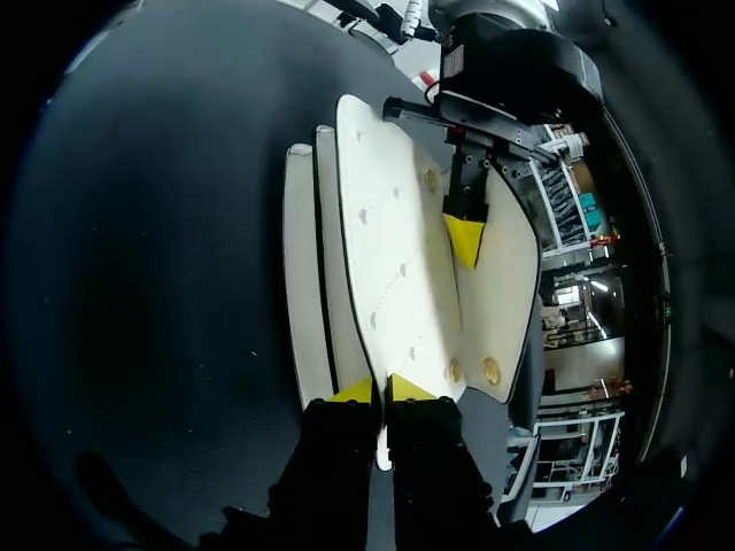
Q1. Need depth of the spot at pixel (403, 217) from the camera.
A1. 135 millimeters

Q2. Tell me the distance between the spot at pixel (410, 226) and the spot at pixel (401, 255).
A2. 22 millimeters

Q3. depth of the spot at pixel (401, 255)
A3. 129 millimeters

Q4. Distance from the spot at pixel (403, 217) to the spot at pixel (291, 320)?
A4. 89 millimeters

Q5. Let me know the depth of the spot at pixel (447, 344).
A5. 160 millimeters

